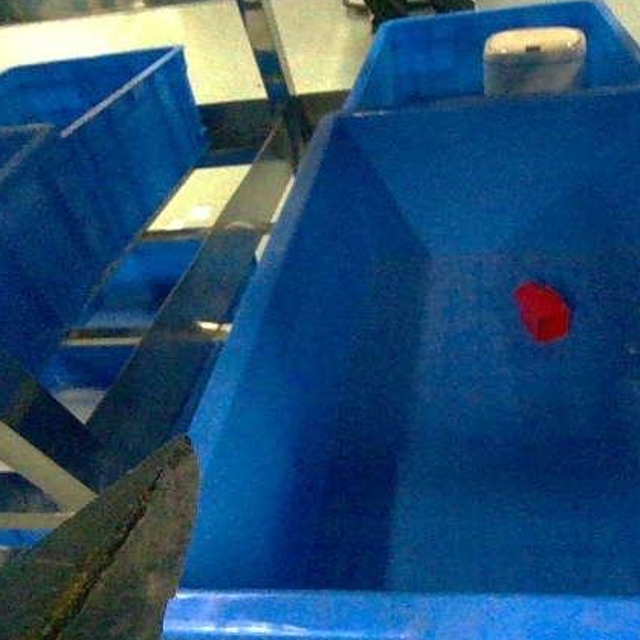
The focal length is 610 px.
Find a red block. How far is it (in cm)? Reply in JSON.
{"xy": [544, 312], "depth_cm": 56.2}
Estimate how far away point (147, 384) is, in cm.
54.8
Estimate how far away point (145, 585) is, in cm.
8.2
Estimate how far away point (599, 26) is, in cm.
84.3
